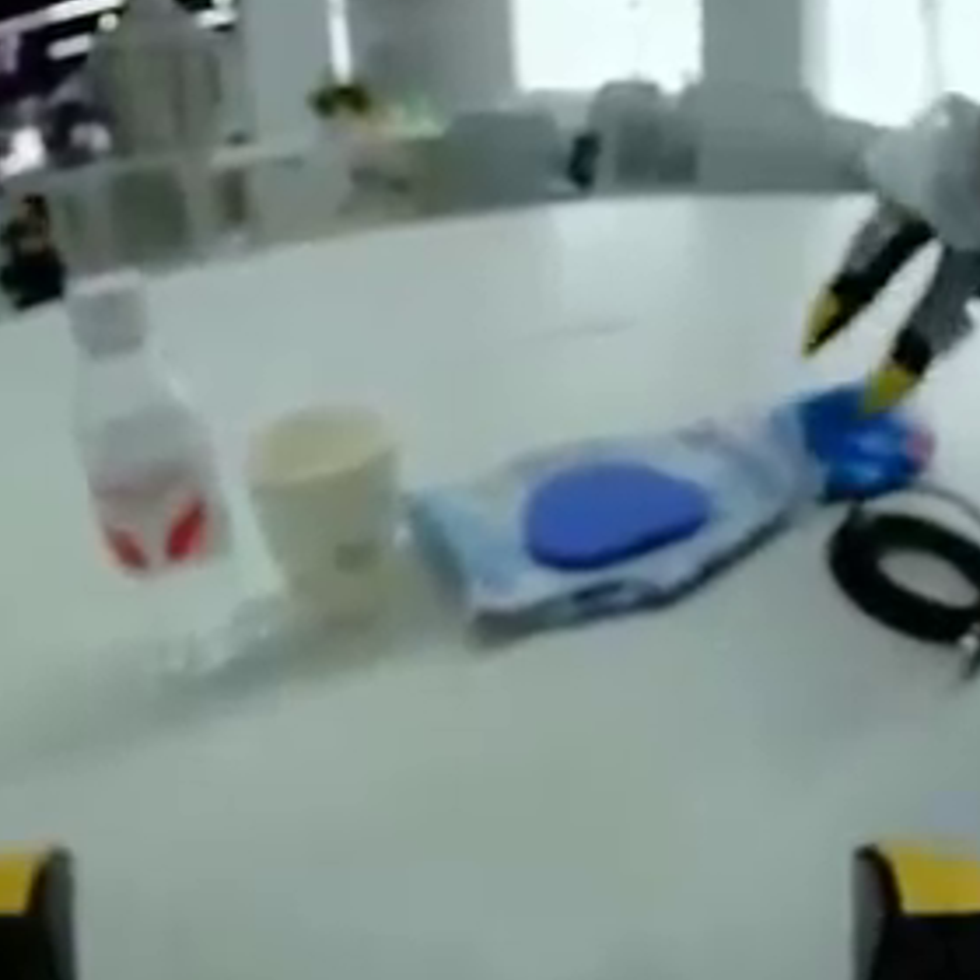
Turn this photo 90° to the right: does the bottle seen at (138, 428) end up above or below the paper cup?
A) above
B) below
A
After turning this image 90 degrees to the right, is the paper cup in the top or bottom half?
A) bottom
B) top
B
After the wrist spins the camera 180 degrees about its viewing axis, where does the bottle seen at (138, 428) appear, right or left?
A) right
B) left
A
